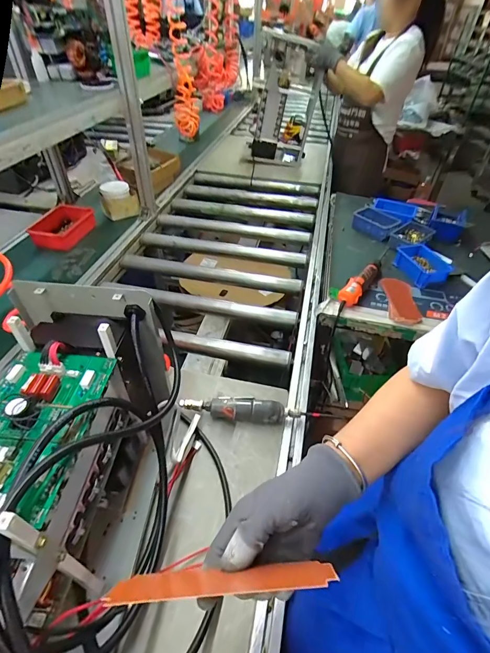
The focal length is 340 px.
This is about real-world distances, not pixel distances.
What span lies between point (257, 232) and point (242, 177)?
0.58 m

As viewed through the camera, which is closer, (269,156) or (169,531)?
(169,531)

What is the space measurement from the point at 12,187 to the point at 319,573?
1.70m

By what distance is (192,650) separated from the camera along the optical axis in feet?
1.24

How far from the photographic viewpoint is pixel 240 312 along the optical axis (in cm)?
96.5

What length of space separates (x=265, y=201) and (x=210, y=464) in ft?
4.16

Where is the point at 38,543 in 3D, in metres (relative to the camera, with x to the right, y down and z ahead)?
(-0.186, 0.196, 0.309)

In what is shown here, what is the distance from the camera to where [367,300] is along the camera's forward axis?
94.2 cm

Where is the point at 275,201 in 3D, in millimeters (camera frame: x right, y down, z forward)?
(136, -568, 1551)

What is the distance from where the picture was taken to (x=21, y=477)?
12.17 inches

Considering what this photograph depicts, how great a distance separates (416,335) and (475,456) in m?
0.70

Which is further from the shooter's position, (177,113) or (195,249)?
(177,113)

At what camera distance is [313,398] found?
115.3cm

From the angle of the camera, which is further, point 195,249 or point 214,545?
point 195,249

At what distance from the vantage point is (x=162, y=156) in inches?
59.09

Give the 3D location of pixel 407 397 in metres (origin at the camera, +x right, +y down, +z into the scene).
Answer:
(0.170, 0.075, 0.360)

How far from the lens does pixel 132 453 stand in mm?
565

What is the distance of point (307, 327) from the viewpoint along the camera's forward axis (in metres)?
0.88

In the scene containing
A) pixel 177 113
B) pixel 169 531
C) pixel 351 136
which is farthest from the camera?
pixel 351 136

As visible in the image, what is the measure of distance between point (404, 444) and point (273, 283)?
0.75 m

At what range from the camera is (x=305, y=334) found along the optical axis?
0.85 m

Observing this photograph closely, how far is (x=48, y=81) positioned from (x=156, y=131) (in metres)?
1.37

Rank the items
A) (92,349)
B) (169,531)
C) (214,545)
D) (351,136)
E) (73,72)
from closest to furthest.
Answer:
(214,545), (92,349), (169,531), (73,72), (351,136)
